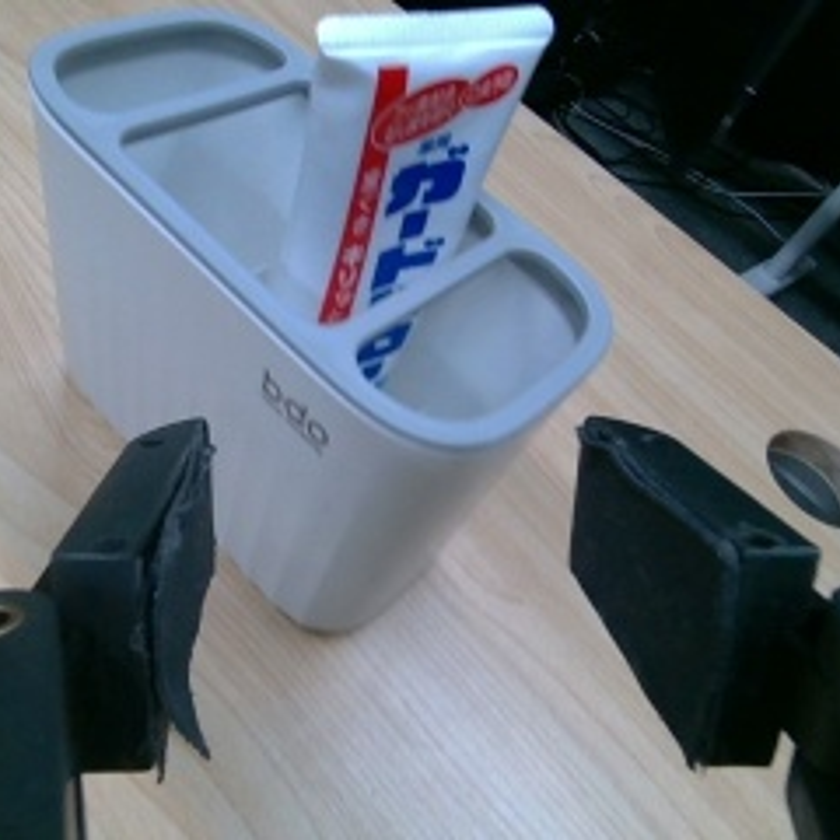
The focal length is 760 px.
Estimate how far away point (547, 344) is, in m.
0.19
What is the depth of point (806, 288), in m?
1.61
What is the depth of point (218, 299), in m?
0.16
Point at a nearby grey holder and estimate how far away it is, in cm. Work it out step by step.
Location: (292, 435)
Endpoints: (35, 112), (489, 486)
Size in the image = √((489 − 35)² + (486 − 112)²) = 588 px
Actual size ≈ 13.5 cm
Distance from the camera = focal length × actual size / size in the image = 760 × 13.5 / 588 = 17.4 cm
